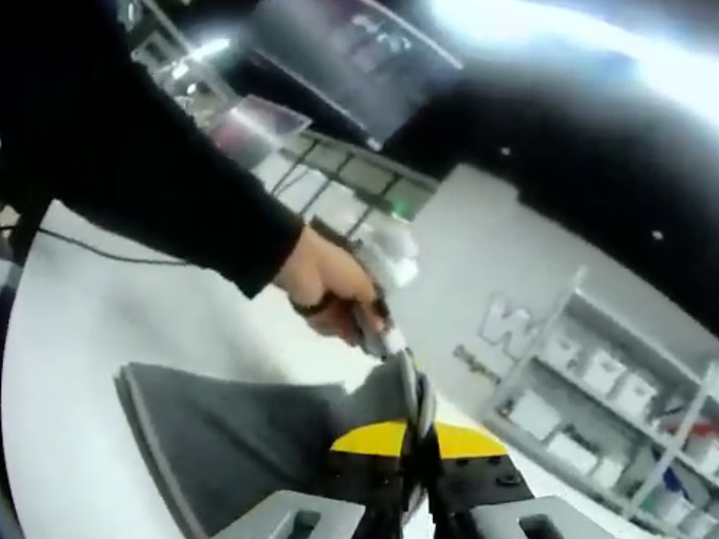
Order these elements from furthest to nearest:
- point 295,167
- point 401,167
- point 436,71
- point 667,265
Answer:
1. point 295,167
2. point 401,167
3. point 667,265
4. point 436,71

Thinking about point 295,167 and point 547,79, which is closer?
point 547,79

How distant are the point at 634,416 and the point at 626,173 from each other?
2036 millimetres

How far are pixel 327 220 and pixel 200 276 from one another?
4120 millimetres

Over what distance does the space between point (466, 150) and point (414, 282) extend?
1715 millimetres

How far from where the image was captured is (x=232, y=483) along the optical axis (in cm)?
15.8

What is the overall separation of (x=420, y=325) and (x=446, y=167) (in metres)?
2.075

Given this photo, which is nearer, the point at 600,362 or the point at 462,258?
the point at 600,362

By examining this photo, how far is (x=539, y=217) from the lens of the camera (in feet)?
8.851

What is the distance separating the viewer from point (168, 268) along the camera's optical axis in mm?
422

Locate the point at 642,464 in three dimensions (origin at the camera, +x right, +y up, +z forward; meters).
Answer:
(2.531, -1.849, 1.439)

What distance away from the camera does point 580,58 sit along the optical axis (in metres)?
1.319

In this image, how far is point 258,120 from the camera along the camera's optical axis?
706 mm

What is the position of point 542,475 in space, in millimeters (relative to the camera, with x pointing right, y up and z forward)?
(575, -686, 700)

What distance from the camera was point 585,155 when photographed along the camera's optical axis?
2040 millimetres

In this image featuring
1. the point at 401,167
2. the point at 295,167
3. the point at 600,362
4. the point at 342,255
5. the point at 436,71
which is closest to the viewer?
the point at 342,255

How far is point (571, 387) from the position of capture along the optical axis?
2.087 m

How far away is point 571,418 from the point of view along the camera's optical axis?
197.9 centimetres

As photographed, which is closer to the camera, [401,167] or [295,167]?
[401,167]

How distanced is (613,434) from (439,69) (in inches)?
121.29

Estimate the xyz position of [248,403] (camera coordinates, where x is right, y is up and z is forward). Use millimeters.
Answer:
(-110, -123, 256)

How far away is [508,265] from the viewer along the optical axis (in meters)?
2.713

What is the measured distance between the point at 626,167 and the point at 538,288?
4.733ft
